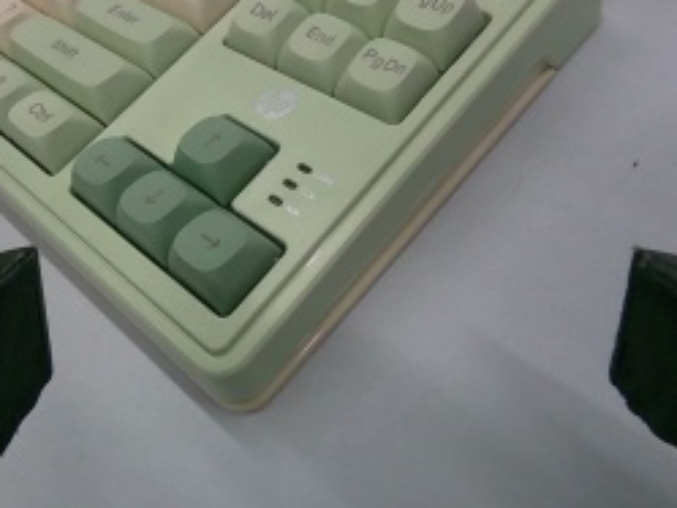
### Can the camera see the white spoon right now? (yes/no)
No

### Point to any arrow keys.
[175, 194]

